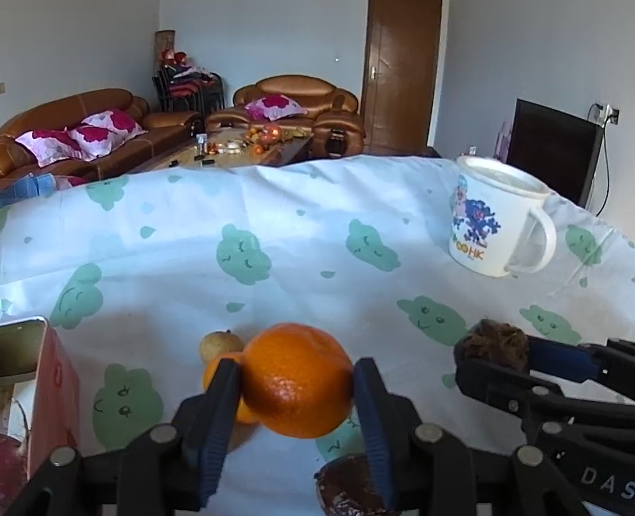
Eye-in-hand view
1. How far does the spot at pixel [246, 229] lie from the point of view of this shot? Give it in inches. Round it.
12 inches.
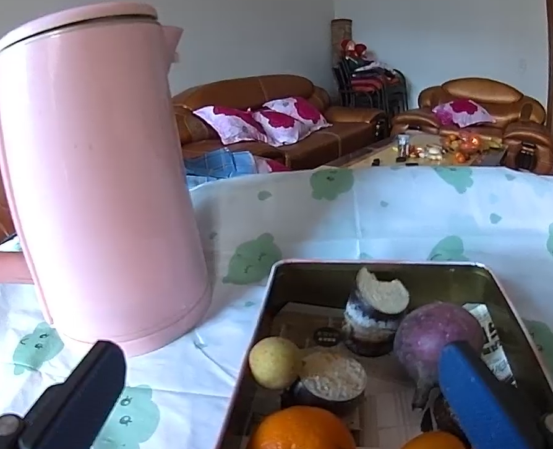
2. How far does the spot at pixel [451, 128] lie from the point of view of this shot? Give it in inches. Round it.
118 inches.
